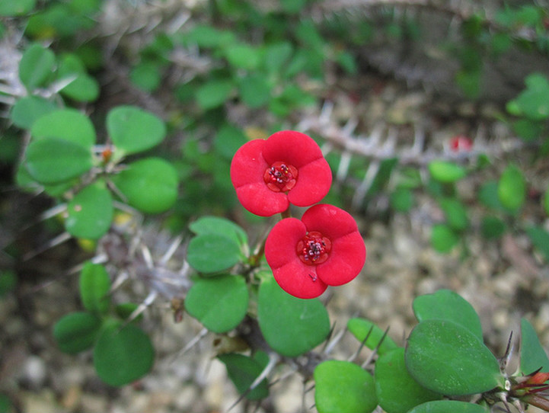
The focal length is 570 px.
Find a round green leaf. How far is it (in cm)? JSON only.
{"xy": [451, 359], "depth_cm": 7.5}
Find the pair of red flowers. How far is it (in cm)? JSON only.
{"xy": [307, 235], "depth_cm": 7.7}
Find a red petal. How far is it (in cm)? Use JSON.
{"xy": [291, 148], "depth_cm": 7.7}
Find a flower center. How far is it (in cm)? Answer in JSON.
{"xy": [314, 248], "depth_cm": 7.6}
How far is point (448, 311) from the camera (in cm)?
8.4
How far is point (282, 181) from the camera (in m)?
0.077
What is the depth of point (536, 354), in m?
0.081
